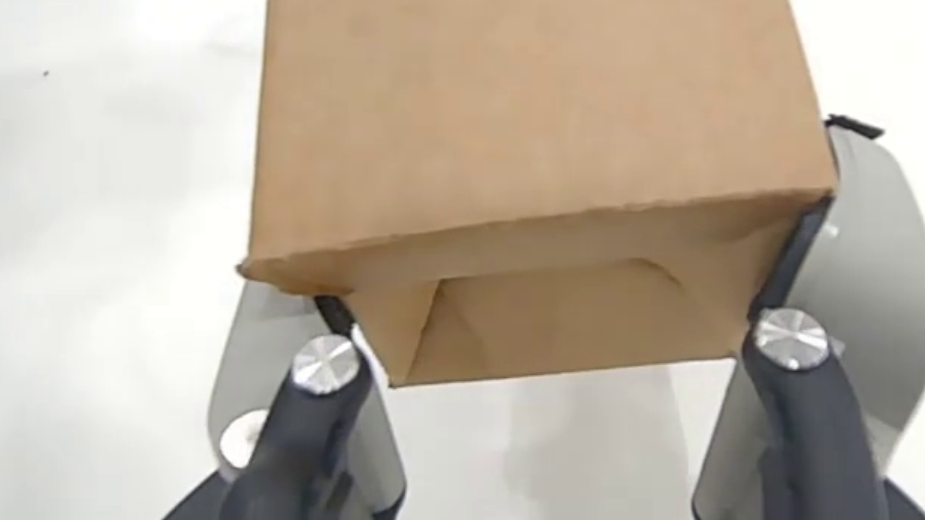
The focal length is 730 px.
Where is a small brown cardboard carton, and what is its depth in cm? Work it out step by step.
Location: (540, 134)
Edges: (259, 108), (796, 31)
Span in pixels = sqrt((796 - 259)^2 + (108 - 31)^2) = 542 px
Real span ≈ 7.3 cm
Depth = focal length * real span / span in pixels = 730 * 7.3 / 542 = 9.8 cm
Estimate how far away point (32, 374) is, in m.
0.24
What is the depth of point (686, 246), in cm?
9.6
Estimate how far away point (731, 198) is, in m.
0.09
